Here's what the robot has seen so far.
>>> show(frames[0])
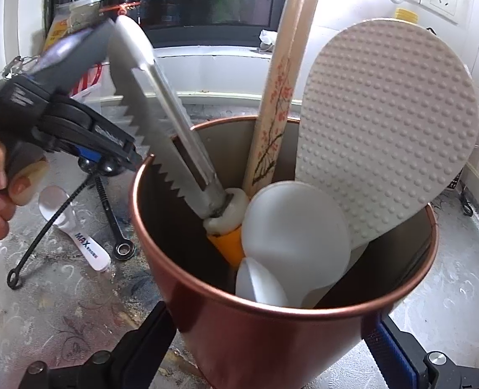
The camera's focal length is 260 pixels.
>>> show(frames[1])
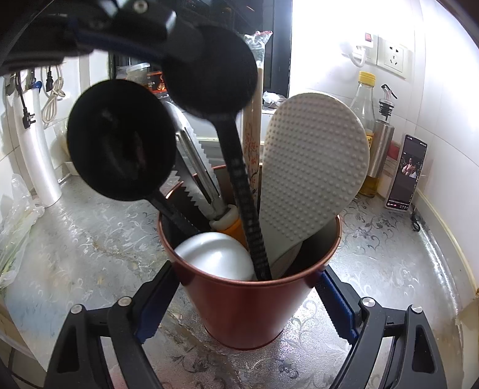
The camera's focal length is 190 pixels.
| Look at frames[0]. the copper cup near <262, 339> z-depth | 51 mm |
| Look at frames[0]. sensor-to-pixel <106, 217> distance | 255 mm |
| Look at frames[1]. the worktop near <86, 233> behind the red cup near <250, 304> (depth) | 176 mm |
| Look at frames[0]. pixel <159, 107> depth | 75 mm |
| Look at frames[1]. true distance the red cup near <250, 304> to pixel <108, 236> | 281 mm |
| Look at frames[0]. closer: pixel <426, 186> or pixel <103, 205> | Pixel <426, 186> |
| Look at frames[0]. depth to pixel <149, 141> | 78 mm |
